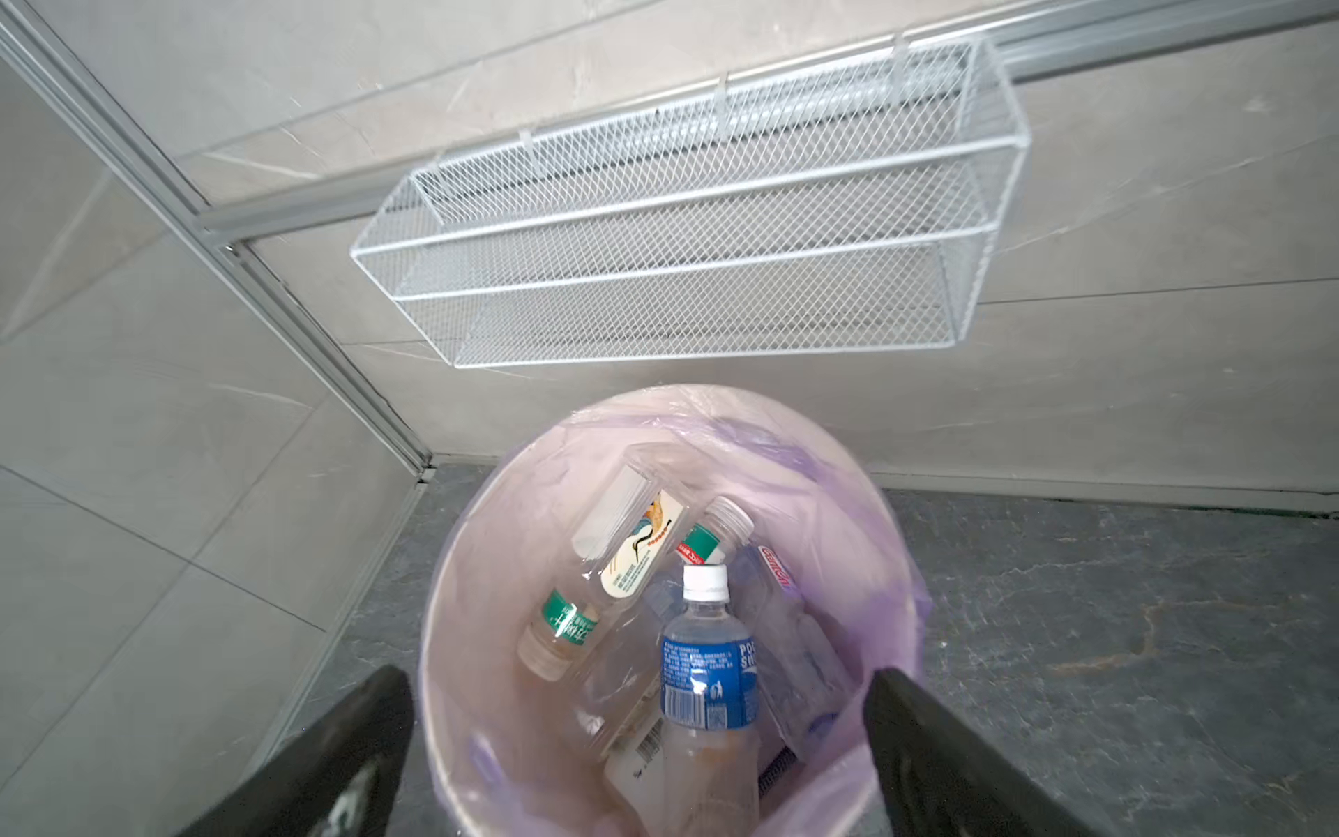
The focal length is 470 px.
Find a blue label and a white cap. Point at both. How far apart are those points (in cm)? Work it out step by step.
Blue label: pixel (708, 675), depth ≈ 28.5 cm
White cap: pixel (704, 577), depth ≈ 31.6 cm
Gap across the image ≈ 4.6 cm
Depth gap = 31.6 - 28.5 = 3.1 cm
Distance = √(gap across the image² + depth gap²) = √(4.6² + 3.1²) = 5.5 cm
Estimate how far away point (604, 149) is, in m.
0.37
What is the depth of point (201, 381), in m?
0.57
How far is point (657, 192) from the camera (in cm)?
39.0
